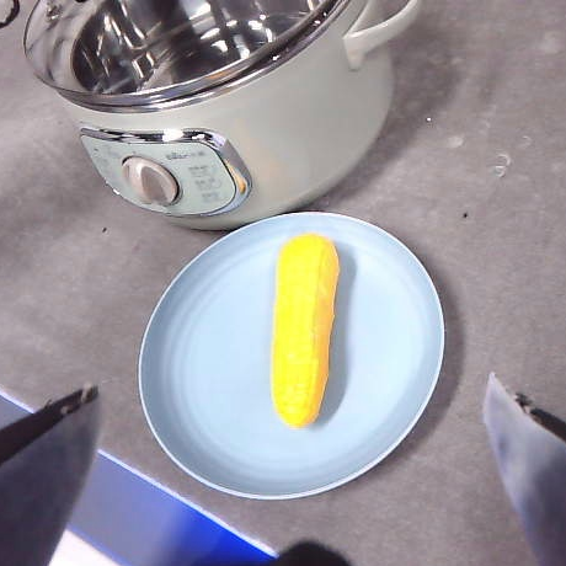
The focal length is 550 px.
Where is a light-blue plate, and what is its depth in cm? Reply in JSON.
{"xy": [208, 337], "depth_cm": 39.8}
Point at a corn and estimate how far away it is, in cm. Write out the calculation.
Position in the image: (306, 273)
Endpoints: (291, 425), (311, 234)
Size in pixels = sqrt((311 - 291)**2 + (425 - 234)**2) = 192 px
True size ~ 13.0 cm
Depth = focal length * true size / size in pixels = 550 * 13.0 / 192 = 37.2 cm
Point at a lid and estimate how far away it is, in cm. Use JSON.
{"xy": [107, 52], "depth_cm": 45.2}
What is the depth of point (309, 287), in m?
0.358
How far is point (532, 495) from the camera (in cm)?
11.2
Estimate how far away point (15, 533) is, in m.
0.095
